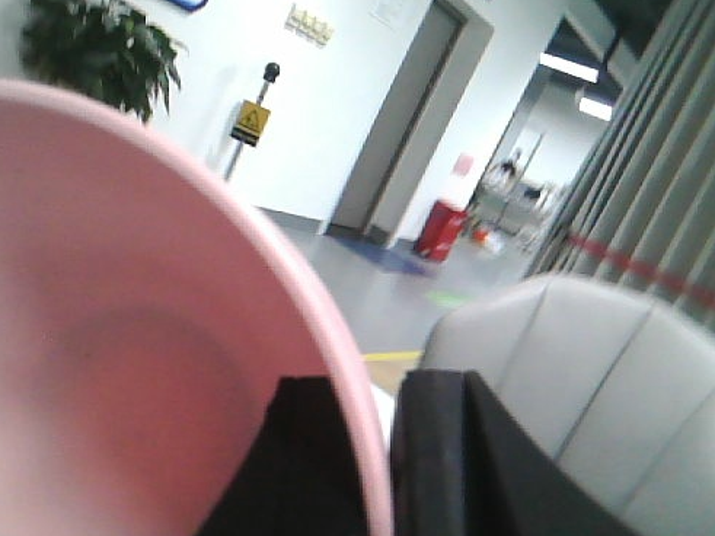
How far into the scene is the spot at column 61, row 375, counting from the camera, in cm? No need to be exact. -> 16 cm.
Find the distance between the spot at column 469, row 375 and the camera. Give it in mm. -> 113 mm.
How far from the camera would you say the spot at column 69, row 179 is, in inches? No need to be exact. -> 5 in.
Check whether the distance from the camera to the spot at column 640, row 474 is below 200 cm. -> Yep.
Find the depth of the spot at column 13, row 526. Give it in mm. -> 154 mm.
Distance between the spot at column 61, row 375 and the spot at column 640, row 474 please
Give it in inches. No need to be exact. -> 40 in.
